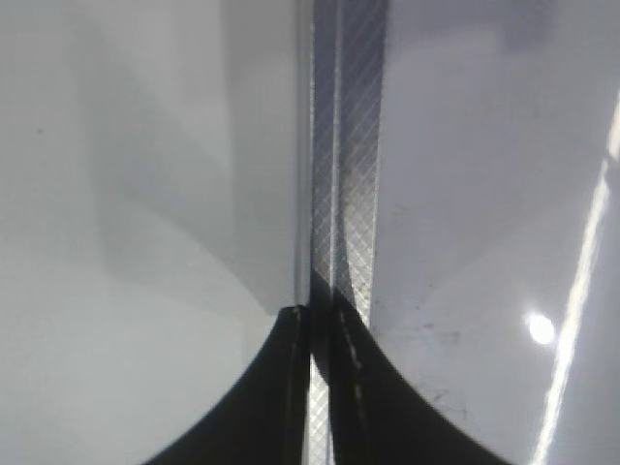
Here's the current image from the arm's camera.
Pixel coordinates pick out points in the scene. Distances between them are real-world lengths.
Q: distance between the spot at 207,207 and the spot at 94,87? Use a full sentence.
=> The direct distance between the spot at 207,207 and the spot at 94,87 works out to 3.7 centimeters.
how far away is the spot at 490,225 from the spot at 59,262
Use a full sentence.
=> In the real scene, the spot at 59,262 and the spot at 490,225 are separated by 11.3 centimeters, point to point.
Can you tell how far the spot at 541,52 is from the camera? Use a full sentence.
=> The distance between the camera and the spot at 541,52 comes out to 11.5 centimeters.
